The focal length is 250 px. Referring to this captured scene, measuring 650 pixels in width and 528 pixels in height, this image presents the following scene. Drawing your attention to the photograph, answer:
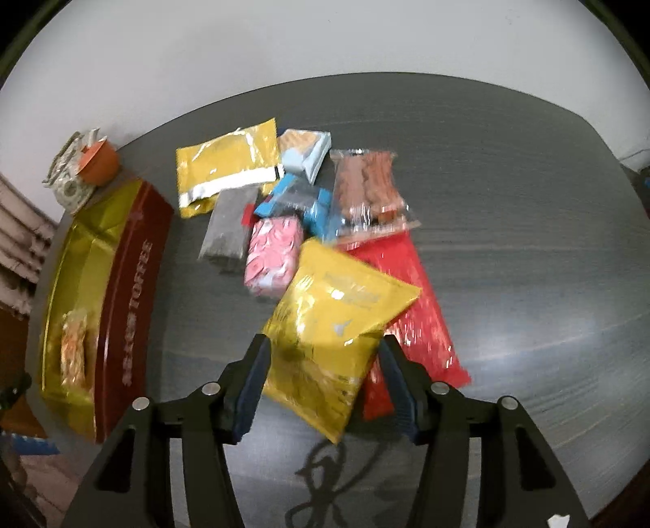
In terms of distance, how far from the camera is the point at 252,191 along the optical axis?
168 millimetres

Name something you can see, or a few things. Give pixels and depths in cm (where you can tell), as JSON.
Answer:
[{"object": "flat red packet", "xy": [414, 309]}, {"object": "pink packet", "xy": [272, 252], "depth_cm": 14.7}, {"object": "puffy yellow snack packet", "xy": [333, 325], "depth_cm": 10.3}, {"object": "light-blue box", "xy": [305, 152], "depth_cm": 18.8}]

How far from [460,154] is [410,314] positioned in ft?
0.552

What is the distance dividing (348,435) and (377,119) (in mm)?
280

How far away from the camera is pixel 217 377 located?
146 mm

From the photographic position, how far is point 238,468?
0.118m

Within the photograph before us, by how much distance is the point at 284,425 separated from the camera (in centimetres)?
12.8

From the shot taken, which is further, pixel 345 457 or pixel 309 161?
pixel 309 161

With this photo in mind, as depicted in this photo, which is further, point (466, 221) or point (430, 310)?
point (466, 221)

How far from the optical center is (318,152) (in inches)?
7.48

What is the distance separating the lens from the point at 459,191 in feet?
0.568

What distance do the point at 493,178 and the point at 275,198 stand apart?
18.8cm

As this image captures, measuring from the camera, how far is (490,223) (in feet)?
0.515

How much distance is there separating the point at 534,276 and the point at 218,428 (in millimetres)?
205

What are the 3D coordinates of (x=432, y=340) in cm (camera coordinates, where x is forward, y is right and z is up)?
(12.2, 5.8, -3.5)

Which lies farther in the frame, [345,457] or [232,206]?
[232,206]

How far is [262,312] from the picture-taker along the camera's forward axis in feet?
0.526

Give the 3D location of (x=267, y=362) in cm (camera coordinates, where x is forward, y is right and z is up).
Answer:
(9.8, -2.4, -3.6)
